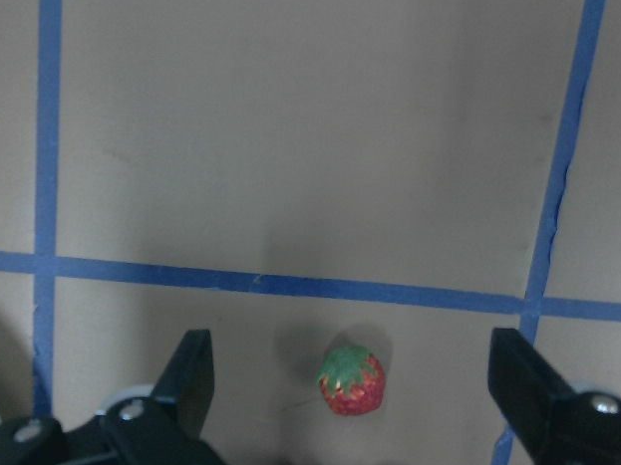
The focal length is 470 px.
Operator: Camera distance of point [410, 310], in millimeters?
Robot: About 229 mm.
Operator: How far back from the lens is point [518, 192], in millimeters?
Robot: Point [518, 192] sits about 220 mm away.
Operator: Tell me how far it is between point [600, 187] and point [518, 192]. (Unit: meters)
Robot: Looks like 0.040 m.
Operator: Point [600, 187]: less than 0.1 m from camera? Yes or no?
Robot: no
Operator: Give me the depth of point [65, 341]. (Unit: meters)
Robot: About 0.224 m from the camera.
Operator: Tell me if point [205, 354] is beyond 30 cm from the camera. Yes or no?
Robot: no
